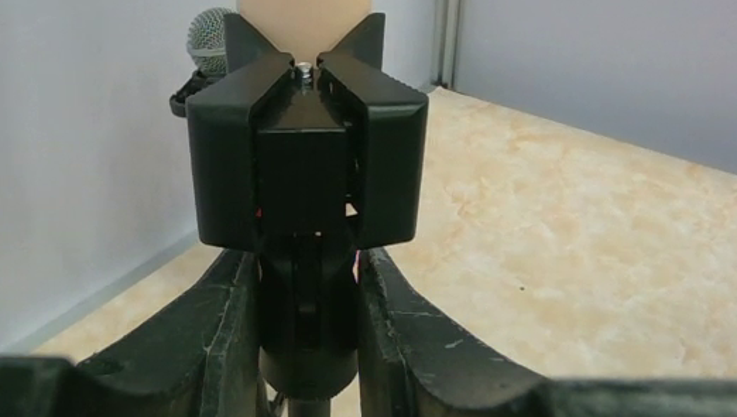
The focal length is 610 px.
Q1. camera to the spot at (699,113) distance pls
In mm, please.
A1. Close to 760 millimetres.

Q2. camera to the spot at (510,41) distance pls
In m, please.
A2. Estimated at 0.855 metres.

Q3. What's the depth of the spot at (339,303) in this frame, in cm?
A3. Depth: 11.8 centimetres.

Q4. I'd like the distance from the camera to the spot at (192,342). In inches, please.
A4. 3.3 inches from the camera.

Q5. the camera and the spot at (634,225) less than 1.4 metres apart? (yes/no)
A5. Yes.

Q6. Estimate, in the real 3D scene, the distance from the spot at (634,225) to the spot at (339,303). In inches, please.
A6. Looks like 22.5 inches.

